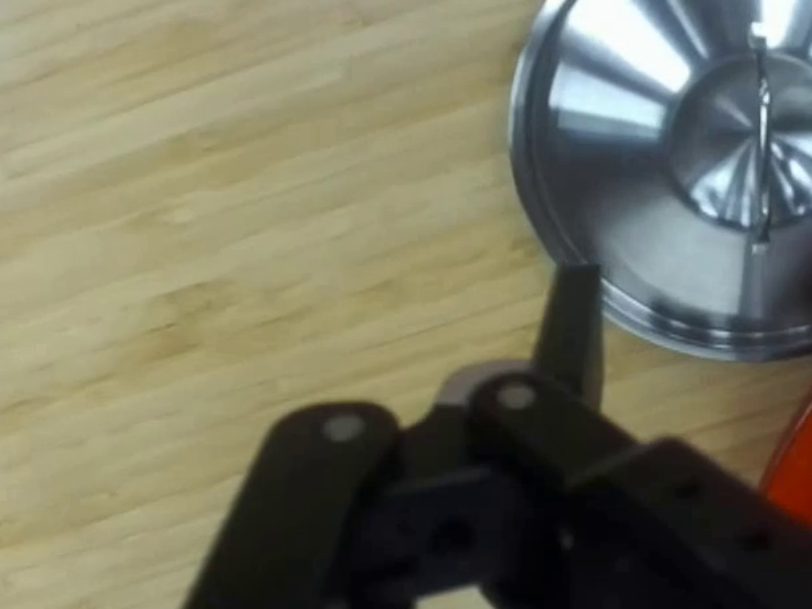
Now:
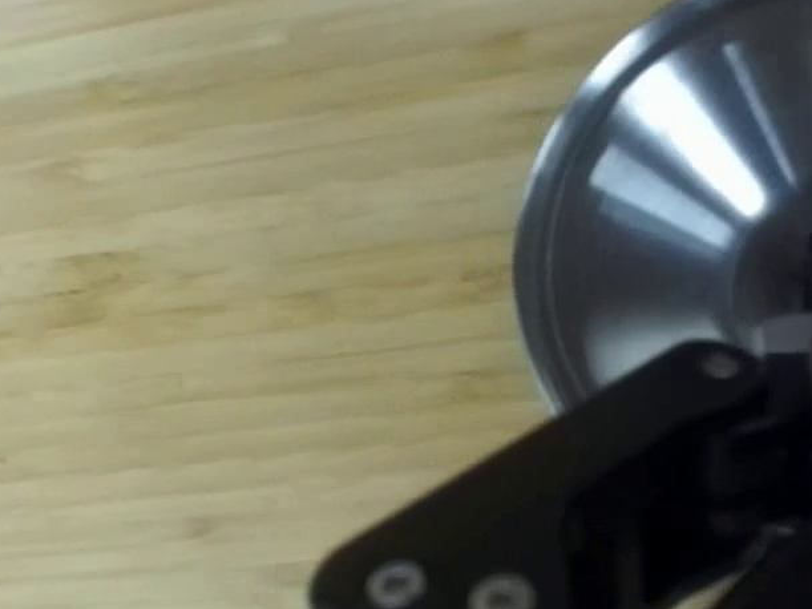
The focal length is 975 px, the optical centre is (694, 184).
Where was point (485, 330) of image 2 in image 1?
[534, 288]
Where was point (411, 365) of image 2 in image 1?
[471, 330]
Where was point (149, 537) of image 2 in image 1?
hidden
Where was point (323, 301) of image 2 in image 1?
[391, 290]
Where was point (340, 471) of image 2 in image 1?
hidden
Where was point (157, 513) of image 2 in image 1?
hidden
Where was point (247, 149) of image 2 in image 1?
[315, 172]
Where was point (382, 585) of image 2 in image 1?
on the gripper
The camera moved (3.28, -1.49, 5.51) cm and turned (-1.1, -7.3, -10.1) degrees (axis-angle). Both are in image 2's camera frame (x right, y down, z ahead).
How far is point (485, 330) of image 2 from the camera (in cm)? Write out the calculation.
In image 1: (534, 288)
Lens distortion: small
Corrected for the turn = (534, 288) rotated by (1.1, 7.3, 10.1) degrees = (645, 250)
Shift in x = 645 - 485 = 160 px
Pixels from centre = 645 - 694 = -49 px
Depth = (focal length * move right - pixels from centre * move ahead) / shift = (975 * 3.28 - (-49) * 5.51) / 160 = (3198 - (-269.99)) / 160 = 3467.99 / 160 = 21.7 cm
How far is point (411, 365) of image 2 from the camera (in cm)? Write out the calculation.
In image 1: (471, 330)
Lens distortion: small
Corrected for the turn = (471, 330) rotated by (1.1, 7.3, 10.1) degrees = (579, 278)
Shift in x = 579 - 411 = 168 px
Pixels from centre = 579 - 694 = -115 px
Depth = (focal length * move right - pixels from centre * move ahead) / shift = (975 * 3.28 - (-115) * 5.51) / 168 = (3198 - (-633.65)) / 168 = 3831.65 / 168 = 22.8 cm
